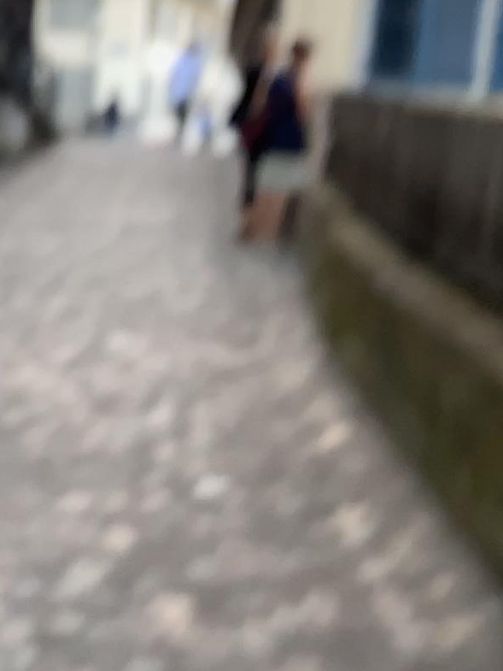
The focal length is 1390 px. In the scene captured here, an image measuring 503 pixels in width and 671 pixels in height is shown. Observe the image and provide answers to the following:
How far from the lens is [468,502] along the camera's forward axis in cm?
426

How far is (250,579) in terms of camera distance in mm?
3914

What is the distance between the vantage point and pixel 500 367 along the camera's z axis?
12.9 ft

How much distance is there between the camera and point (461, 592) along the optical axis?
389 centimetres

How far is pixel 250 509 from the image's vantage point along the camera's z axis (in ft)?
14.9
